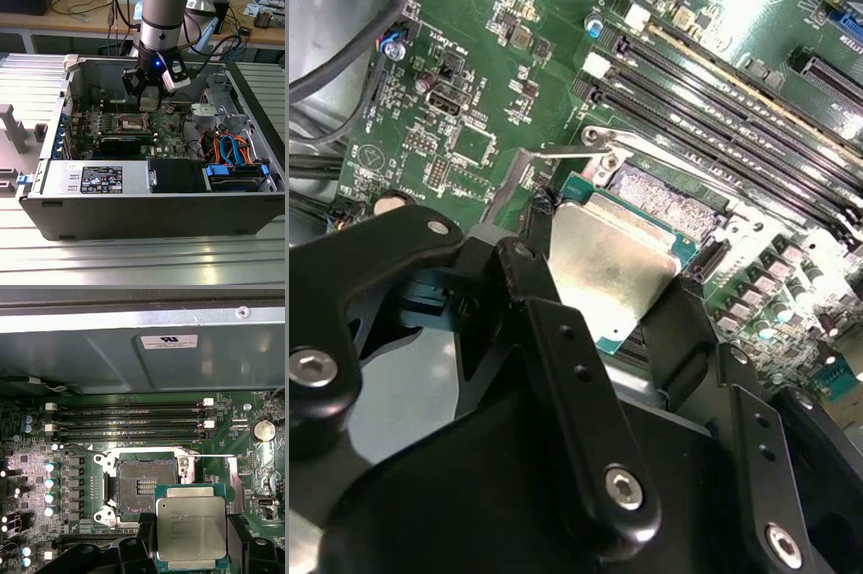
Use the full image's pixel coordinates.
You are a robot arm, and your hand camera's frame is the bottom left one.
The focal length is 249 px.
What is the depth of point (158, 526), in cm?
14.8
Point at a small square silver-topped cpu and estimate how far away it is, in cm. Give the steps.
Pixel: (192, 526)
Endpoints: (190, 497), (192, 560)
Span in pixels = sqrt((192 - 190)^2 + (560 - 497)^2) = 63 px
Actual span ≈ 3.8 cm
Distance = focal length * actual span / span in pixels = 249 * 3.8 / 63 = 15.0 cm
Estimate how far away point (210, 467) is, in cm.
23.8
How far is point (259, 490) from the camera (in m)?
0.23
